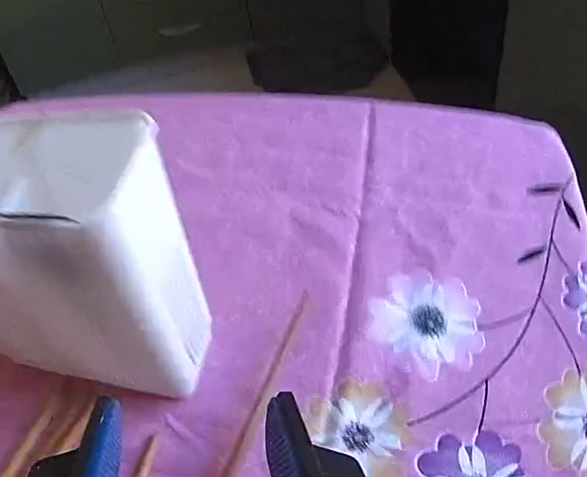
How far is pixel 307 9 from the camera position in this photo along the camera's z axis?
5.740 ft

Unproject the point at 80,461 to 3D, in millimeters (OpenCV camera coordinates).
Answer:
(-39, 42, 89)

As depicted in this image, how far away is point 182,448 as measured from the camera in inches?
10.66

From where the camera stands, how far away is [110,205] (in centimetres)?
17.0

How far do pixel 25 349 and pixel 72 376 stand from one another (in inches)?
1.48

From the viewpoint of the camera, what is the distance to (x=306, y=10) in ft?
5.75

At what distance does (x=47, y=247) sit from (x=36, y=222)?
0.51 inches

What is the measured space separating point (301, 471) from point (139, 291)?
0.437ft

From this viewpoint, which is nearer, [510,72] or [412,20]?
[510,72]

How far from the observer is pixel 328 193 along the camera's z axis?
1.275 feet

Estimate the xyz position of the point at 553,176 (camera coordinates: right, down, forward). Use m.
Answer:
(0.211, -0.052, 0.390)

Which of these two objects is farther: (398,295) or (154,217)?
(398,295)

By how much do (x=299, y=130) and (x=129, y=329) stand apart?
0.866 ft

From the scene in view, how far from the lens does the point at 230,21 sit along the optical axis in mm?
1728

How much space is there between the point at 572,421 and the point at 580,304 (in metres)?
0.08

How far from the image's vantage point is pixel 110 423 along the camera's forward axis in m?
0.10

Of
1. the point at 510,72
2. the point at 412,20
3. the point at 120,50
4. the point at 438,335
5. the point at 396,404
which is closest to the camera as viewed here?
the point at 396,404

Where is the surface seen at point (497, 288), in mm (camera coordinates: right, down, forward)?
(133, 29, 327)

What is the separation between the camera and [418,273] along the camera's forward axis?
13.30 inches

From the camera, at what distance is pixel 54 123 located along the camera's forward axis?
21.1cm

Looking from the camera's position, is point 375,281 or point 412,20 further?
point 412,20

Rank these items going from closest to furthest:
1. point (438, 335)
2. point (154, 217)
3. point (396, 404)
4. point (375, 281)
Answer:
point (154, 217) < point (396, 404) < point (438, 335) < point (375, 281)

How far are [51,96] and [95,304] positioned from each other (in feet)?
6.09
